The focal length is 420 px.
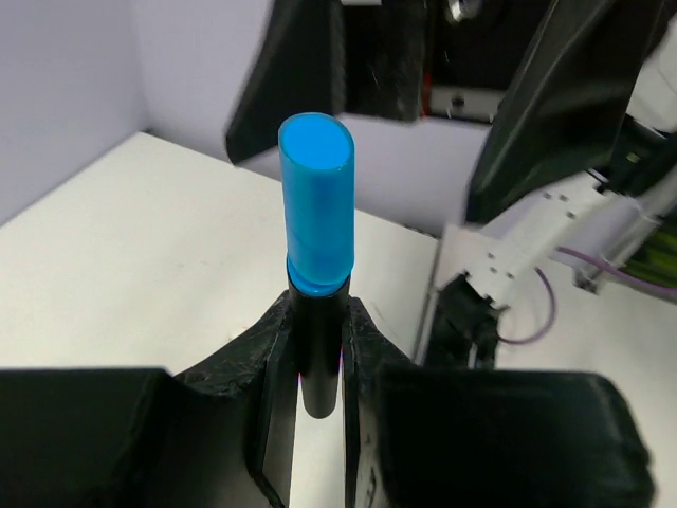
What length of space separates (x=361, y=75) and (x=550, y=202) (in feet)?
1.247

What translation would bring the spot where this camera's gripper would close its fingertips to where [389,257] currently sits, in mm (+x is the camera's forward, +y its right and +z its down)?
(644, 104, -17)

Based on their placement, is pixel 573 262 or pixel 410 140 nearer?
pixel 410 140

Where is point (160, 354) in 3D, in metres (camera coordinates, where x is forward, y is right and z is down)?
(0.579, -0.250, 0.135)

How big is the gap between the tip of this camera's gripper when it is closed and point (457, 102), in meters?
0.111

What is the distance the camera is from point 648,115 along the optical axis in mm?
372

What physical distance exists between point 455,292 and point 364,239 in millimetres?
272

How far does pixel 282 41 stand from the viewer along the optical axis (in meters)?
0.160

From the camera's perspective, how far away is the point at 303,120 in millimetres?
86

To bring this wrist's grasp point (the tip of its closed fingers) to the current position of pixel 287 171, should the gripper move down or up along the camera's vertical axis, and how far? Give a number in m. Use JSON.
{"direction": "up", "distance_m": 0.034}

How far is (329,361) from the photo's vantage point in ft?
0.284

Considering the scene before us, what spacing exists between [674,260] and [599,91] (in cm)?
137.0

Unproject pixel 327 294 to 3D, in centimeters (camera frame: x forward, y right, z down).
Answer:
(10.5, -0.3, 0.9)

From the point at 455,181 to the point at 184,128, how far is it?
602 mm

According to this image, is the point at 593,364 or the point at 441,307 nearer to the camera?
the point at 441,307

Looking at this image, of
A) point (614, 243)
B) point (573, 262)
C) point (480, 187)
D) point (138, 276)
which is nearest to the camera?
point (480, 187)

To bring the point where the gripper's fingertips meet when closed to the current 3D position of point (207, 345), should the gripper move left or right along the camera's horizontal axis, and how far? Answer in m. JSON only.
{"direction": "left", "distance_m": 0.183}

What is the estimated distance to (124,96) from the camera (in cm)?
84.2

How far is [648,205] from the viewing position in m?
0.676

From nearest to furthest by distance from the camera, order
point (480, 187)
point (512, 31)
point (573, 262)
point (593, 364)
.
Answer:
point (480, 187) < point (512, 31) < point (593, 364) < point (573, 262)

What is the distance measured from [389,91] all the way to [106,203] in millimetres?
721

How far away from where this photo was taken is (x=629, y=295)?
838mm

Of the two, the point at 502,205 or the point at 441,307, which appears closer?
the point at 502,205

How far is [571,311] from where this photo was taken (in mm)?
779

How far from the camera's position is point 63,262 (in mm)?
651

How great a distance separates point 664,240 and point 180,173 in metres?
1.344

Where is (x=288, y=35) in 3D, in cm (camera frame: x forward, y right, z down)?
(16.1, -2.0, -8.7)
